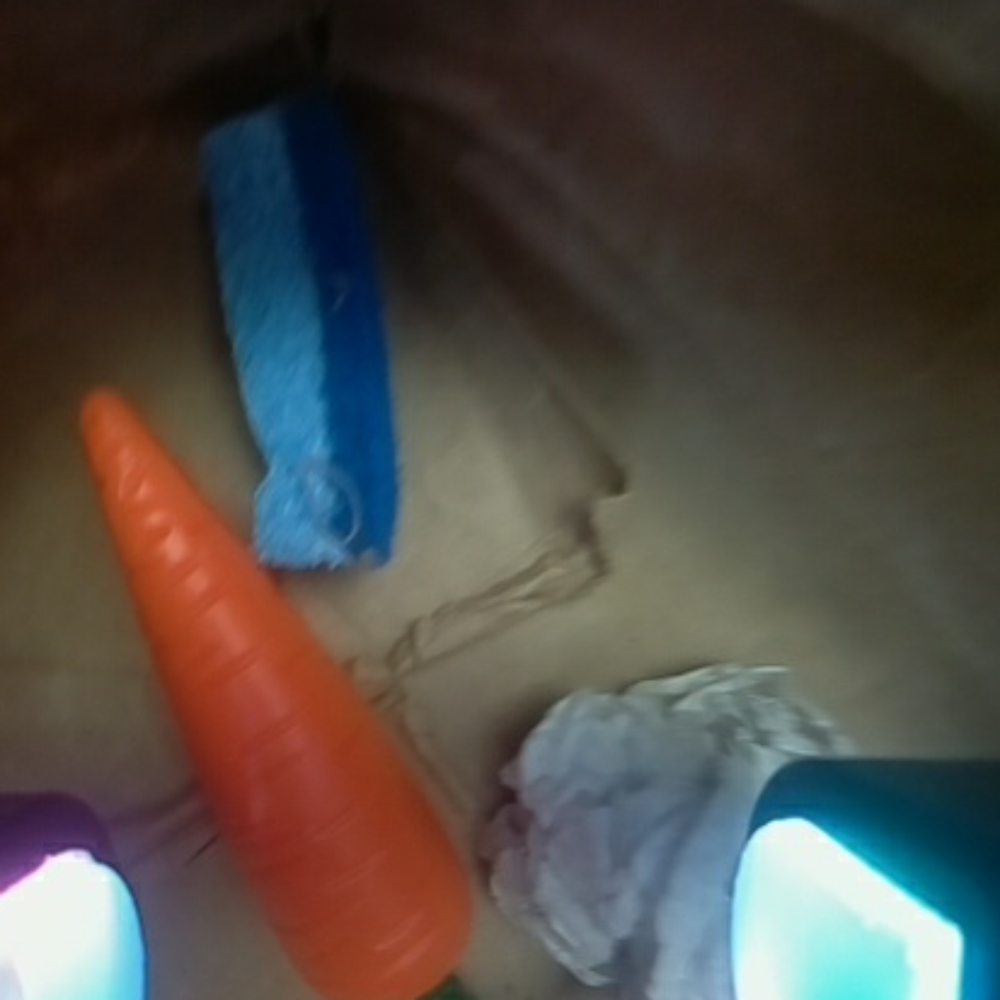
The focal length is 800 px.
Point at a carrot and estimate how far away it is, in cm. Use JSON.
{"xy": [284, 725], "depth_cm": 10.6}
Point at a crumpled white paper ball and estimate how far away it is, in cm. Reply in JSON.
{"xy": [650, 855], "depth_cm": 10.5}
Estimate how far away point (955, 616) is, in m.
0.129
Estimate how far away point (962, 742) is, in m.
0.135
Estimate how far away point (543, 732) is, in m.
0.112
